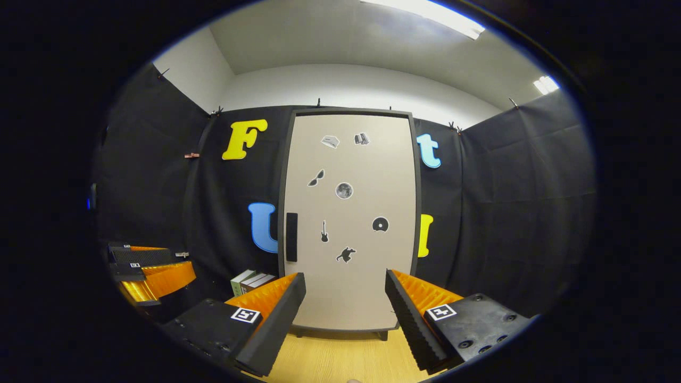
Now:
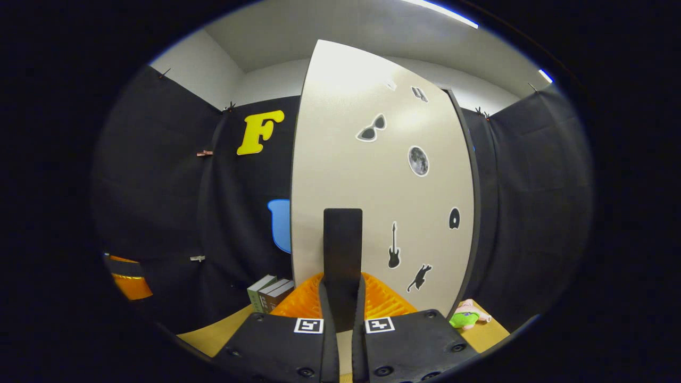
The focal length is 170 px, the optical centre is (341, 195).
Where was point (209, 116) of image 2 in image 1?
[198, 119]
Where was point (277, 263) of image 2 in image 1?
[256, 260]
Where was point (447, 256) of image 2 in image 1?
[375, 248]
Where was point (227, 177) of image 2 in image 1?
[213, 179]
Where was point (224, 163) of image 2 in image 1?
[209, 165]
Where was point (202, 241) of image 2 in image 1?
[187, 239]
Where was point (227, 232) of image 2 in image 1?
[211, 228]
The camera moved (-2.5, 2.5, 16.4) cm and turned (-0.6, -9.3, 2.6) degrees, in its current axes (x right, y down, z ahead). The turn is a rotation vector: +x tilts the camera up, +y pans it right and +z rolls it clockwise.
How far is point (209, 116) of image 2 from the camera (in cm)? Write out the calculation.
Match in image 1: (198, 119)
Lens distortion: too large to triangulate
Estimated depth ≈ 74.4 cm
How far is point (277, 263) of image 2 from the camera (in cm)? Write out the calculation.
Match in image 1: (256, 260)
Lens distortion: too large to triangulate
Estimated depth ≈ 72.5 cm
